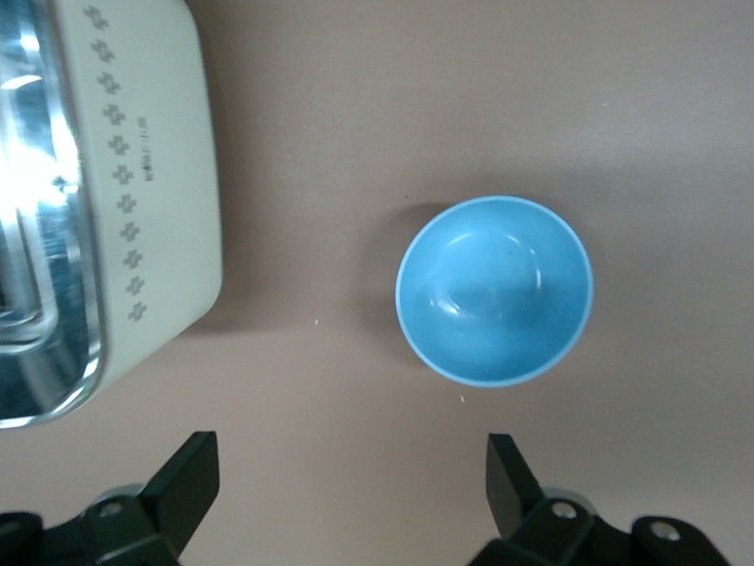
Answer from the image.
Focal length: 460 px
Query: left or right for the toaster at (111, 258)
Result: left
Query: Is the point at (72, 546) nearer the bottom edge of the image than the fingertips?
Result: yes
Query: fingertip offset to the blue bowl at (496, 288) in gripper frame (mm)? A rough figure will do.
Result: 100 mm to the right, 45 mm up, 198 mm forward
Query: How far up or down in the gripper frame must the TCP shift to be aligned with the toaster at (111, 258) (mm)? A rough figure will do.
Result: 72 mm up
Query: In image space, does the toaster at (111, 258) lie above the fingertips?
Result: yes
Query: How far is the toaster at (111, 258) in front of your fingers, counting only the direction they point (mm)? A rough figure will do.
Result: 41 mm
